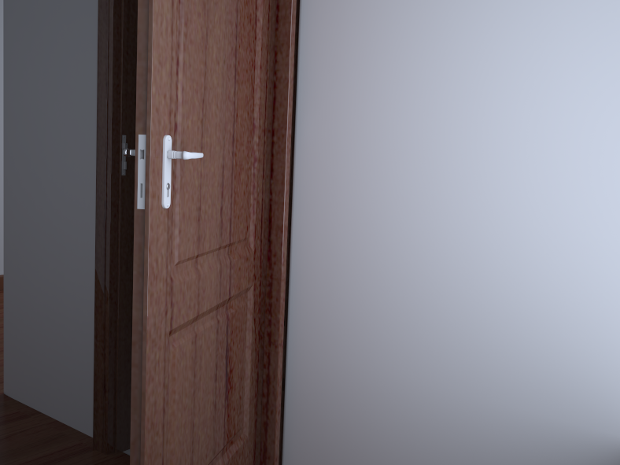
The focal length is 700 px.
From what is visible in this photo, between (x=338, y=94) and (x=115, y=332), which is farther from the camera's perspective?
(x=115, y=332)

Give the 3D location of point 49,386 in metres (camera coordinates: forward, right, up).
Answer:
(2.81, -1.03, -0.61)

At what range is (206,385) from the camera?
5.36 ft

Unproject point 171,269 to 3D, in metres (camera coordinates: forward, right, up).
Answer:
(1.42, -0.28, -0.07)

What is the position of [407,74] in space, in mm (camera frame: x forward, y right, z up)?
(1674, 238, 383)

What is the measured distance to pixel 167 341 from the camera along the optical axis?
4.59 ft

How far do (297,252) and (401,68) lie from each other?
1.91ft

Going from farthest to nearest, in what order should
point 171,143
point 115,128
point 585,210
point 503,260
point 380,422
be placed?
1. point 115,128
2. point 380,422
3. point 503,260
4. point 585,210
5. point 171,143

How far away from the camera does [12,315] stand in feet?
9.70

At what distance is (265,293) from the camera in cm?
196

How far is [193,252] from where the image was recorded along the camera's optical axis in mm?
1500

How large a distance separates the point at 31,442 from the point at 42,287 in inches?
23.0

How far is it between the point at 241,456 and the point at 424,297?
676mm

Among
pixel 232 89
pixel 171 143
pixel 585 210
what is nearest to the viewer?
pixel 171 143

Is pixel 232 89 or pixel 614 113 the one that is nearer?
pixel 614 113

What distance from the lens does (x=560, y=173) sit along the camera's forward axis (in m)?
1.46

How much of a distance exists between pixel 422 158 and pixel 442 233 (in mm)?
186

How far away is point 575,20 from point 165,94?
2.77ft

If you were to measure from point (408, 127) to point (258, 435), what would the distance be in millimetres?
980

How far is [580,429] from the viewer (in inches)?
57.9

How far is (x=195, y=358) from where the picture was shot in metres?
1.56

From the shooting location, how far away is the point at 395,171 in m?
1.72

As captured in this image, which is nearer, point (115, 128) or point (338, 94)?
point (338, 94)
